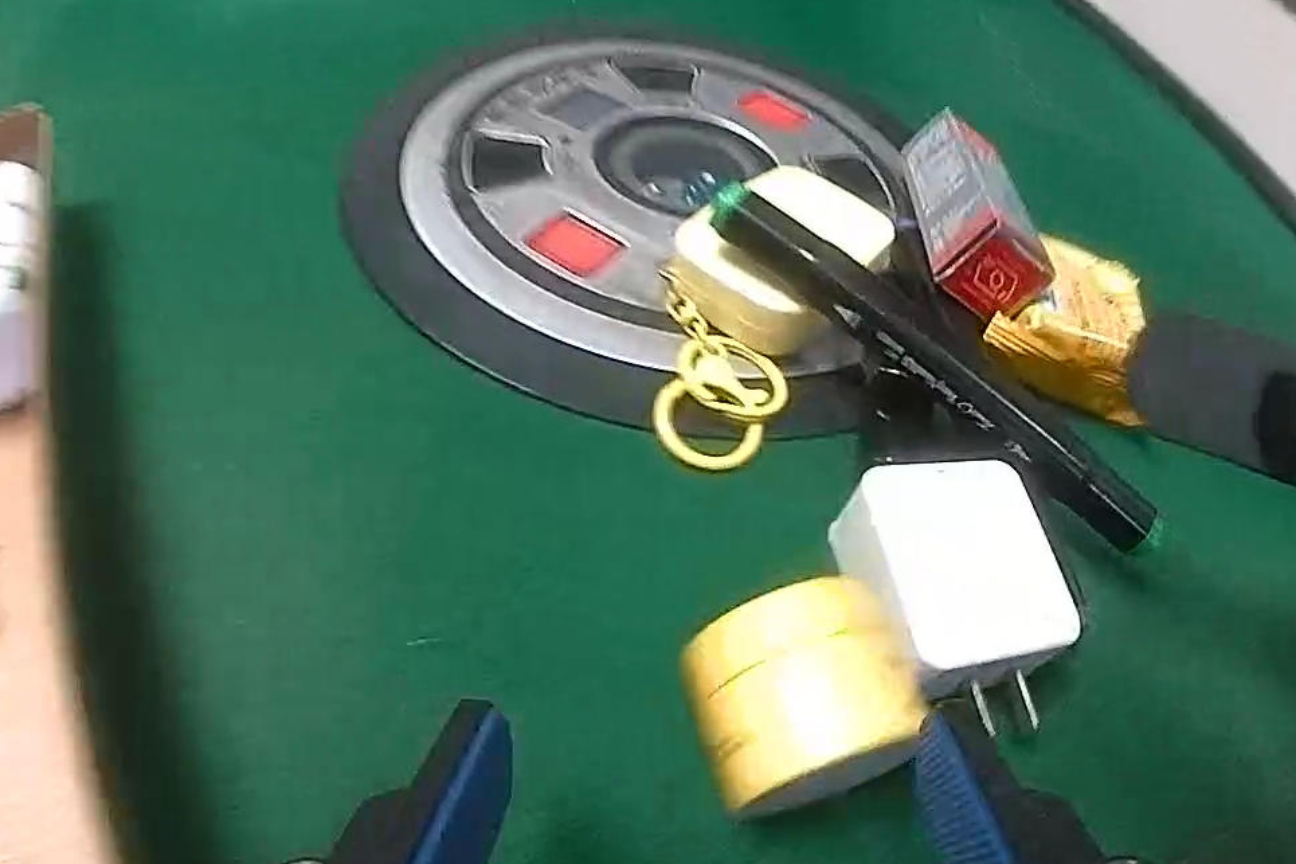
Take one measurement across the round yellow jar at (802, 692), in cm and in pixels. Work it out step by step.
Real span: about 4.0 cm
Endpoints: (698, 732), (907, 653)
Span in the image = sqrt((907 - 698)^2 + (732 - 653)^2) = 223 px
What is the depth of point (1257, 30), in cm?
95.6
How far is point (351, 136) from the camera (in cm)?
24.2
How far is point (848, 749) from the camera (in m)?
0.129
